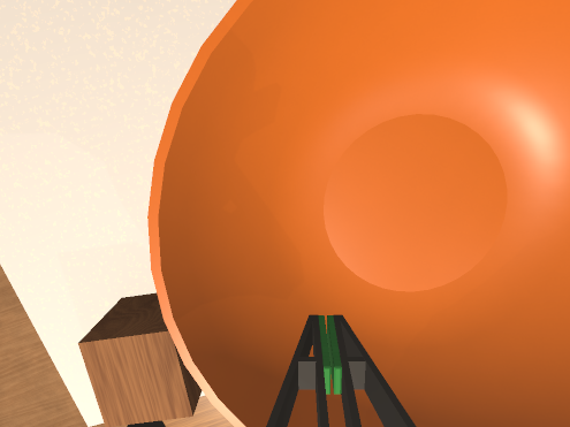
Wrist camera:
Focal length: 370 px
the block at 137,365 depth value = 14.8 centimetres
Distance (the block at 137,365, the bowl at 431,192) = 13.8 centimetres
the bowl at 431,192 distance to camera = 15.9 centimetres
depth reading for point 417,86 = 14.6 centimetres
